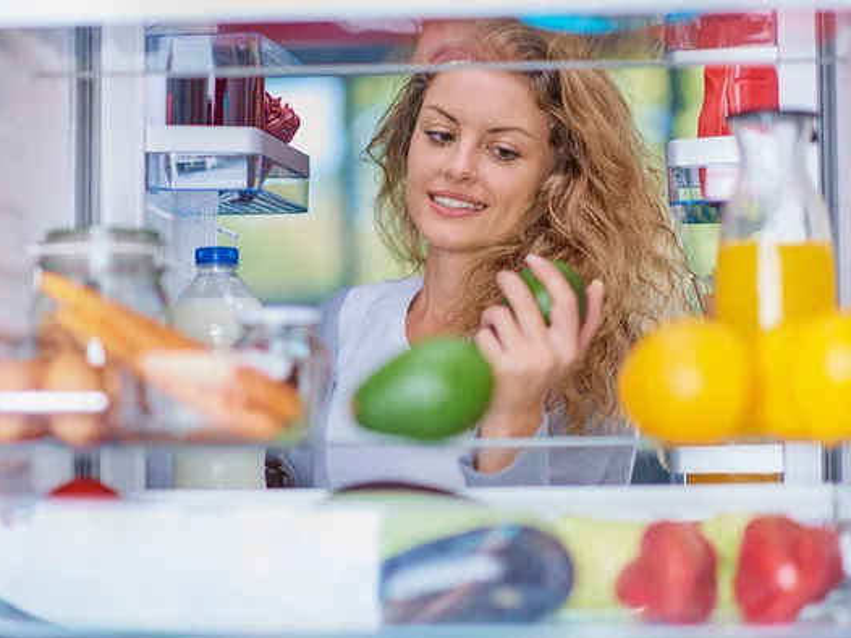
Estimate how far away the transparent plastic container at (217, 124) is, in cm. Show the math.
Endpoints: (227, 34), (227, 215)
True size ≈ 24.4 cm
Size in pixels = 215 - 34 = 181 px
Focal length ≈ 1280 px
Depth = focal length × true size / size in pixels = 1280 × 24.4 / 181 = 172.6 cm
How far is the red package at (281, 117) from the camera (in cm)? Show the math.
Endpoints: (265, 91), (288, 143)
True size ≈ 9.6 cm
Size in pixels = √((288 - 265)² + (143 - 91)²) = 57 px
Depth = focal length × true size / size in pixels = 1280 × 9.6 / 57 = 215.6 cm
